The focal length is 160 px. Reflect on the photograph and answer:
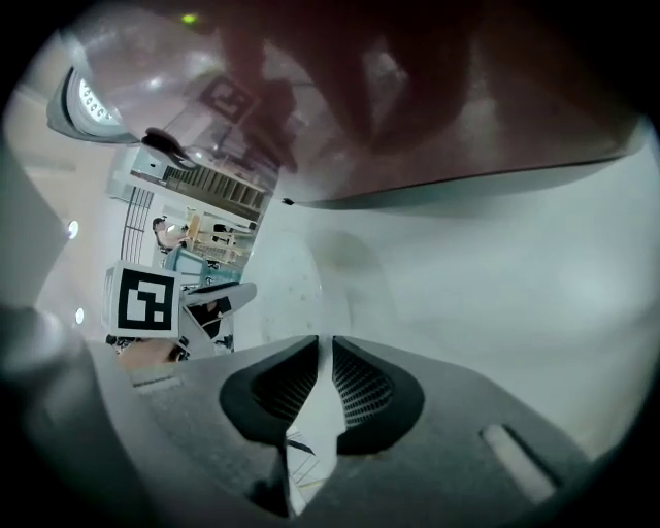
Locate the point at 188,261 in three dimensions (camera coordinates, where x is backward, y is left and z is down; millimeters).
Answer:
(-218, 241, 2)

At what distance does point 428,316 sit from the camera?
8.4 cm

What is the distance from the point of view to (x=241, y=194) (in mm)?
2187

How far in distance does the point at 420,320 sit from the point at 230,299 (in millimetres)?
202

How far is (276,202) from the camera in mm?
340

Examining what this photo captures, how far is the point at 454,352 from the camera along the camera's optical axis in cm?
6.7

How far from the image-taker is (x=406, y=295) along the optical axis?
98 millimetres

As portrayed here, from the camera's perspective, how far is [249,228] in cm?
206.6

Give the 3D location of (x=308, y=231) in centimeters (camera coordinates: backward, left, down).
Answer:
(-20.5, 2.4, -3.8)

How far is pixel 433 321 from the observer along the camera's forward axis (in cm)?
8.1

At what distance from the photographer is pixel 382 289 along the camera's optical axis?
4.43 inches

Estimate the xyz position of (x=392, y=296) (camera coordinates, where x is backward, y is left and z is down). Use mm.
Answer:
(-105, -47, 26)

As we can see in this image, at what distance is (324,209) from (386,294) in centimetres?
13.0

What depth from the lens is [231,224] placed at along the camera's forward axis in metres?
1.984
